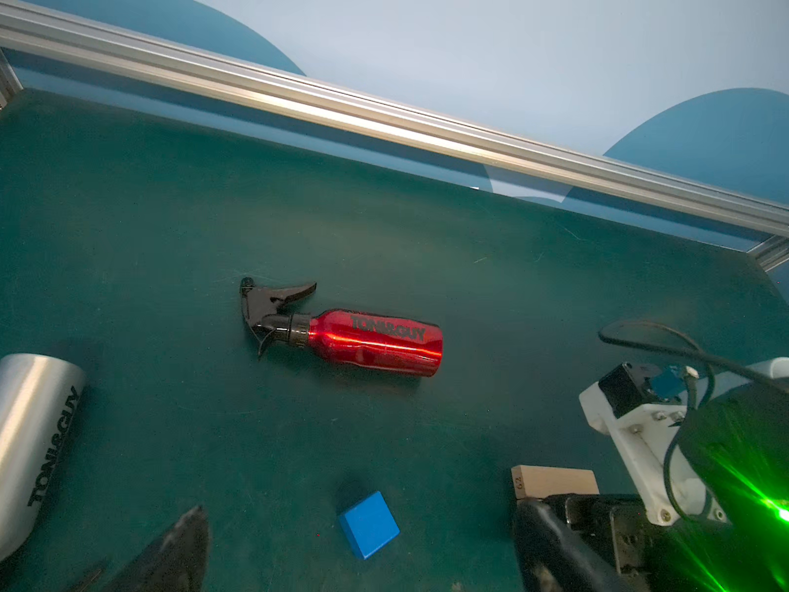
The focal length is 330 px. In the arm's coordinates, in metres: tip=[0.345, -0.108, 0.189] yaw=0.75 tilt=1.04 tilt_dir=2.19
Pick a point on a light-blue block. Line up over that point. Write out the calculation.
Light-blue block: at (368, 523)
Going straight down, the gripper lands at: (301, 536)
Offset right in the picture: about 0.043 m
Offset up in the picture: about 0.006 m
Picture right, in the arm's axes = (cos(yaw), sin(yaw)) = (cos(0.75), sin(0.75)) = (0.732, 0.682)
Picture up, in the arm's axes = (-sin(yaw), cos(yaw)) = (-0.682, 0.732)
Move = offset right * picture right + offset up * picture up = 0.043 * (0.732, 0.682) + 0.006 * (-0.682, 0.732) = (0.027, 0.034) m
New position = tip + move = (0.345, -0.108) + (0.027, 0.034) = (0.372, -0.074) m
Length of the move = sqrt(0.027^2 + 0.034^2) = 0.043 m
Lined up before moving (within 0.02 m)? 0.043 >= 0.02, so no
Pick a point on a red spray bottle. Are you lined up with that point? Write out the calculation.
Red spray bottle: at (391, 344)
Going straight down, the gripper lands at: (301, 536)
Offset right in the picture: about 0.060 m
Offset up in the picture: about 0.129 m
Picture right, in the arm's axes = (cos(yaw), sin(yaw)) = (cos(0.75), sin(0.75)) = (0.732, 0.682)
Picture up, in the arm's axes = (-sin(yaw), cos(yaw)) = (-0.682, 0.732)
Move = offset right * picture right + offset up * picture up = 0.060 * (0.732, 0.682) + 0.129 * (-0.682, 0.732) = (-0.044, 0.135) m
New position = tip + move = (0.345, -0.108) + (-0.044, 0.135) = (0.301, 0.027) m
Length of the move = sqrt((-0.044)^2 + 0.135^2) = 0.142 m
Lined up (within 0.02 m)? 0.142 >= 0.02, so no
